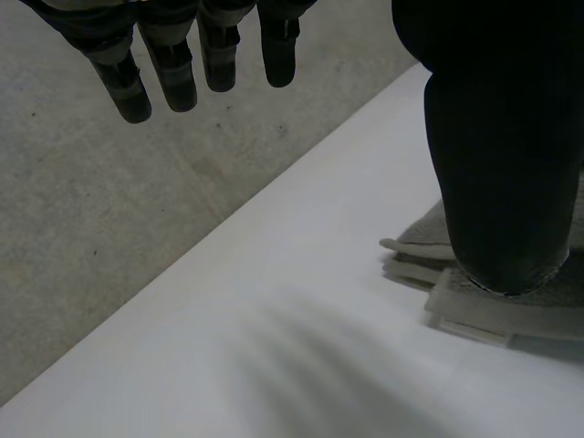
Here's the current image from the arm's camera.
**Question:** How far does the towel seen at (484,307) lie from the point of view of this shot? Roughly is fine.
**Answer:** 22 cm

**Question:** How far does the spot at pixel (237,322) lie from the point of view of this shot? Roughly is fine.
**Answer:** 38 cm

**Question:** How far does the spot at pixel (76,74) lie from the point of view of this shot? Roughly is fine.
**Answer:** 55 cm

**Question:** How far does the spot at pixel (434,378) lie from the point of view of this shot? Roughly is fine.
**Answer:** 22 cm

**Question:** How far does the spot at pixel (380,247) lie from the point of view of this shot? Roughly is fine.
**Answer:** 36 cm

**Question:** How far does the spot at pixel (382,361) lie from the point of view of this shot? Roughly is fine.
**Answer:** 25 cm

